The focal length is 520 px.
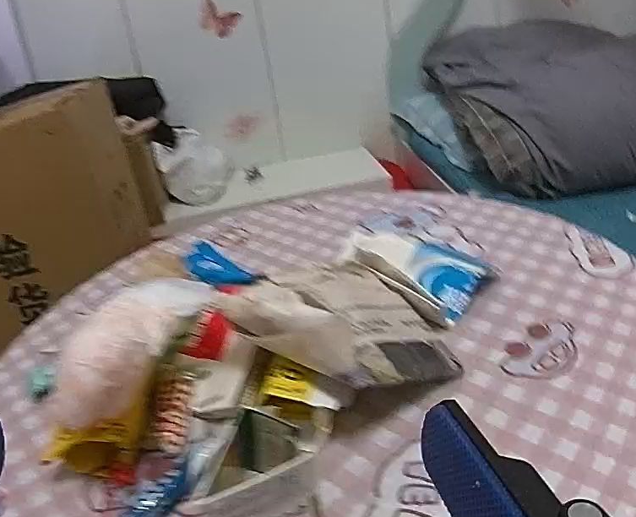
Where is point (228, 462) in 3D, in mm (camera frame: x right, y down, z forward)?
(-35, 86, 205)

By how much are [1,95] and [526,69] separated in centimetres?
149.2

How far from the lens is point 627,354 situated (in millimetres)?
302

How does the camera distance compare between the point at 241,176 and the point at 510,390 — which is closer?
the point at 510,390

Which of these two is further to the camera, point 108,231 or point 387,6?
point 387,6

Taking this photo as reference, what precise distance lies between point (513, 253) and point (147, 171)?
1.097m

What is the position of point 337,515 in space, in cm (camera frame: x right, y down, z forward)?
(1.4, 12.8, 23.9)

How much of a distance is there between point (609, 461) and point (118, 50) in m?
1.573

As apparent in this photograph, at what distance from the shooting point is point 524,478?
85mm

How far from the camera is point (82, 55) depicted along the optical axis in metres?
1.384

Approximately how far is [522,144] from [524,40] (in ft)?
1.713

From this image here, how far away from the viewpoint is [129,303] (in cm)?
27.4

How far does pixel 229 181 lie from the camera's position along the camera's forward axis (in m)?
1.563

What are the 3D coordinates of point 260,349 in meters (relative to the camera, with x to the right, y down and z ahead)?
(-0.032, 0.052, 0.297)

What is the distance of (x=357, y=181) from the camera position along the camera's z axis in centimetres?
141.9

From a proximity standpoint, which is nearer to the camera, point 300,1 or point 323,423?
point 323,423

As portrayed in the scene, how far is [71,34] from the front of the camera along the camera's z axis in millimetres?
1346

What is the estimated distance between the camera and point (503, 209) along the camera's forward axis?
49.9 cm

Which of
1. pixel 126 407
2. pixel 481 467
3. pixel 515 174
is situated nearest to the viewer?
pixel 481 467

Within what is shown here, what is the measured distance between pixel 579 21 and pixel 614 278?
5.331ft

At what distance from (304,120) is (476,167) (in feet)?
1.986

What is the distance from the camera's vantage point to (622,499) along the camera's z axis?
0.704ft

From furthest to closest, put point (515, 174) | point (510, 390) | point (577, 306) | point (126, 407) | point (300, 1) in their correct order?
point (300, 1) > point (515, 174) > point (577, 306) > point (510, 390) > point (126, 407)
